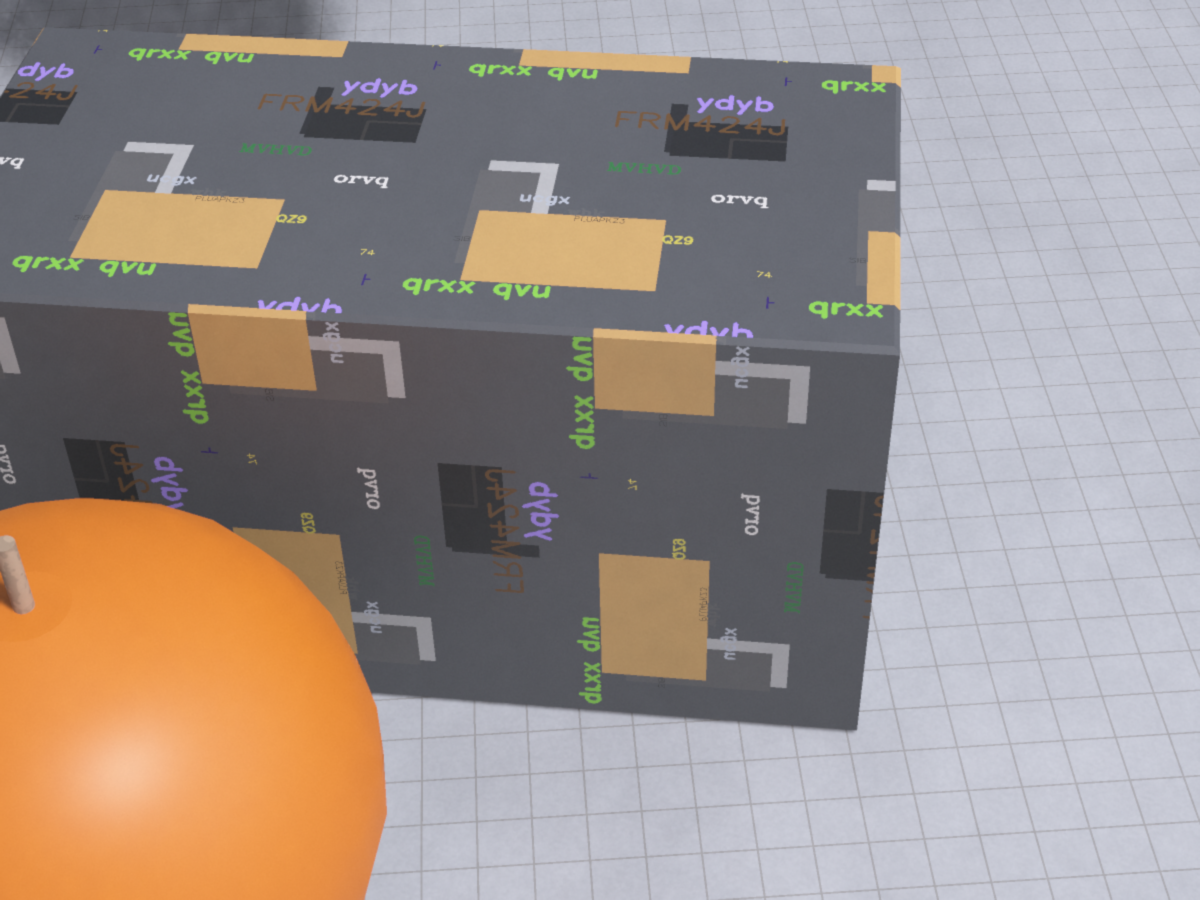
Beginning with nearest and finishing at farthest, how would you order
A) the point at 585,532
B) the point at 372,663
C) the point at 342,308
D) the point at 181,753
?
the point at 181,753, the point at 342,308, the point at 585,532, the point at 372,663

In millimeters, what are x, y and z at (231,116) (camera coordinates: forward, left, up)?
(283, 54, 49)

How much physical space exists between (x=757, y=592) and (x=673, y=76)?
7.8 centimetres

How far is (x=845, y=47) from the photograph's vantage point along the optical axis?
0.437 meters

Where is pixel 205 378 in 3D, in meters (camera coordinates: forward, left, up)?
(0.258, 0.053, 0.010)

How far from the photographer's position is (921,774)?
28.7cm

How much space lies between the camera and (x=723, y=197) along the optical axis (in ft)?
0.871

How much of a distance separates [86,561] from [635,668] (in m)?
0.092

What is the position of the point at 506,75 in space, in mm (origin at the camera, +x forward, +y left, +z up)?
(290, 14, 56)

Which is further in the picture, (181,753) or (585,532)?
(585,532)

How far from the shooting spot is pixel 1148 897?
0.886 feet

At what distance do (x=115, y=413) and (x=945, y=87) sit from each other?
22.7 centimetres

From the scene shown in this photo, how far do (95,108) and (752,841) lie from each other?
5.68 inches

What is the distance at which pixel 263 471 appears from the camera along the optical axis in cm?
26.9

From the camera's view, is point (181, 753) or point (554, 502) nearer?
point (181, 753)

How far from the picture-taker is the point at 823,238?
0.847ft

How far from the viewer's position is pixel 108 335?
0.255 m

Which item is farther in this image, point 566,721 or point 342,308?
point 566,721

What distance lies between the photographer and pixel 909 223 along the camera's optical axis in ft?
1.271

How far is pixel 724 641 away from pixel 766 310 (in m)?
0.057

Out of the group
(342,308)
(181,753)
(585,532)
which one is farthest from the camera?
(585,532)

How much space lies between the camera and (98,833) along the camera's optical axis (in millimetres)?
208
